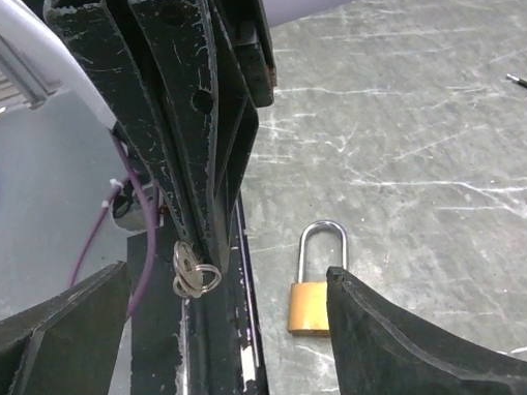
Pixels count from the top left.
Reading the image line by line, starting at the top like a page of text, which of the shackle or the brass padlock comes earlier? the shackle
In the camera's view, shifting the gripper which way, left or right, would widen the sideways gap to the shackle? left
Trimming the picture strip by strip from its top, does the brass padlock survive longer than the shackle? yes
